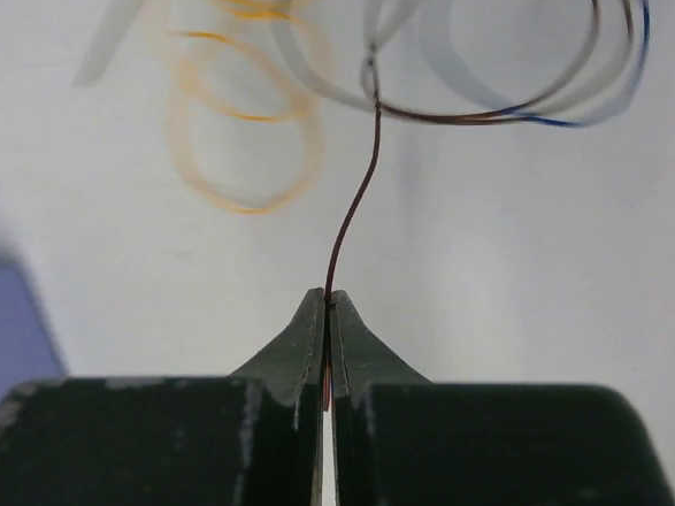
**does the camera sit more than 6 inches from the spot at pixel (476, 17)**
Yes.

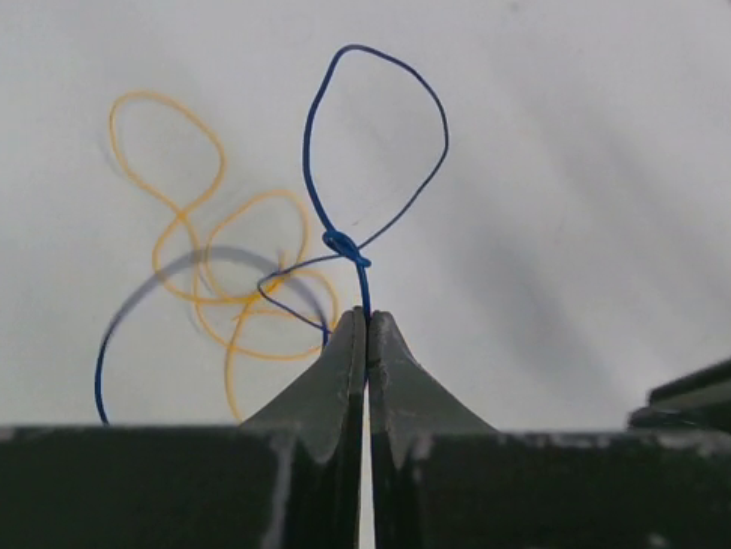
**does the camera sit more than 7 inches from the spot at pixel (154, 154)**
Yes.

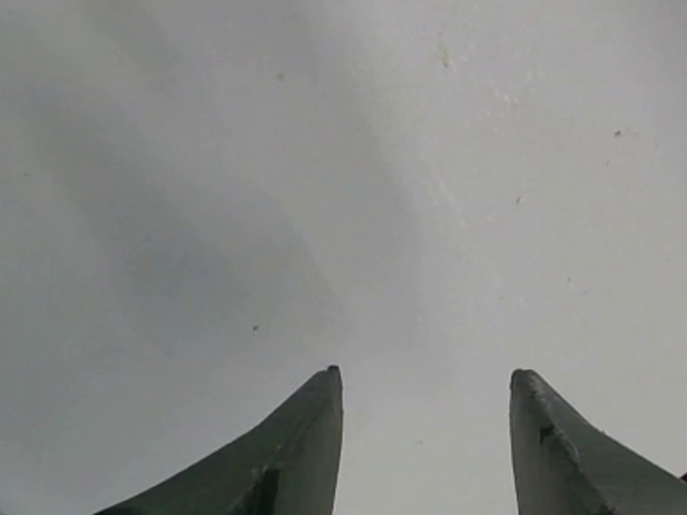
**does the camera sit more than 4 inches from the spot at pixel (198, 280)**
Yes.

